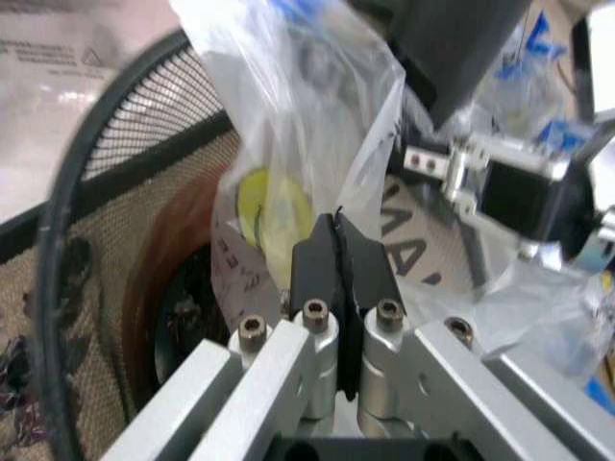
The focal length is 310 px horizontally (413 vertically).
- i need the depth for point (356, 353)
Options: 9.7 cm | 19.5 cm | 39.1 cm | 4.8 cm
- 9.7 cm
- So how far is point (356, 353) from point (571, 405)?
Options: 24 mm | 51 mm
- 51 mm
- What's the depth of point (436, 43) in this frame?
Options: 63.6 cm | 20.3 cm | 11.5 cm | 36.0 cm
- 63.6 cm
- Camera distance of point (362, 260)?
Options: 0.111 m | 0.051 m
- 0.111 m
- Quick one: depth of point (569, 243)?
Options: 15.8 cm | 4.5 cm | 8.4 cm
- 15.8 cm
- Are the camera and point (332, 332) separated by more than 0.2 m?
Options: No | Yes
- No
